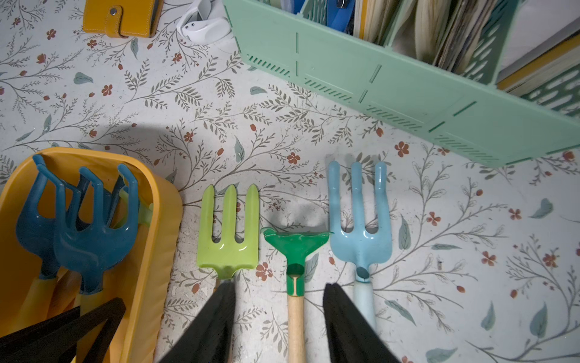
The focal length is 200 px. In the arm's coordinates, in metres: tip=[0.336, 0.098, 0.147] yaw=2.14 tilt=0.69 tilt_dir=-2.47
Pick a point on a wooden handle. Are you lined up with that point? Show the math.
Wooden handle: at (296, 327)
Spot straight below the gripper: (292, 256)
Gap right in the picture: about 0.005 m
Gap up in the picture: about -0.061 m
Picture right, in the arm's axes = (cos(yaw), sin(yaw)) = (cos(2.14), sin(2.14)) = (-0.539, 0.842)
Picture up, in the arm's axes = (-sin(yaw), cos(yaw)) = (-0.842, -0.539)
Move = gap right * picture right + gap up * picture up = 0.005 * (-0.539, 0.842) + (-0.061) * (-0.842, -0.539) = (0.049, 0.037) m
Goal = tip + move = (0.336, 0.098) + (0.049, 0.037) = (0.385, 0.135) m
Length of the move = sqrt(0.049^2 + 0.037^2) = 0.061 m
Lined up (within 0.02 m)? 0.061 >= 0.02, so no
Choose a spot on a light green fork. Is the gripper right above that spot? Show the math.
Light green fork: at (229, 233)
Spot straight below the gripper: (292, 256)
Gap right in the picture: about -0.074 m
Gap up in the picture: about 0.023 m
Picture right, in the arm's axes = (cos(yaw), sin(yaw)) = (cos(2.14), sin(2.14)) = (-0.539, 0.842)
Picture up, in the arm's axes = (-sin(yaw), cos(yaw)) = (-0.842, -0.539)
Move = gap right * picture right + gap up * picture up = -0.074 * (-0.539, 0.842) + 0.023 * (-0.842, -0.539) = (0.021, -0.075) m
Goal = tip + move = (0.336, 0.098) + (0.021, -0.075) = (0.357, 0.023) m
Length of the move = sqrt(0.021^2 + (-0.075)^2) = 0.078 m
Lined up (within 0.02 m)? 0.078 >= 0.02, so no
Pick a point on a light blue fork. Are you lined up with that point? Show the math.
Light blue fork: at (359, 226)
Spot straight below the gripper: (292, 256)
Gap right in the picture: about 0.075 m
Gap up in the picture: about 0.032 m
Picture right, in the arm's axes = (cos(yaw), sin(yaw)) = (cos(2.14), sin(2.14)) = (-0.539, 0.842)
Picture up, in the arm's axes = (-sin(yaw), cos(yaw)) = (-0.842, -0.539)
Move = gap right * picture right + gap up * picture up = 0.075 * (-0.539, 0.842) + 0.032 * (-0.842, -0.539) = (-0.067, 0.046) m
Goal = tip + move = (0.336, 0.098) + (-0.067, 0.046) = (0.269, 0.144) m
Length of the move = sqrt((-0.067)^2 + 0.046^2) = 0.081 m
Lined up (within 0.02 m)? 0.081 >= 0.02, so no
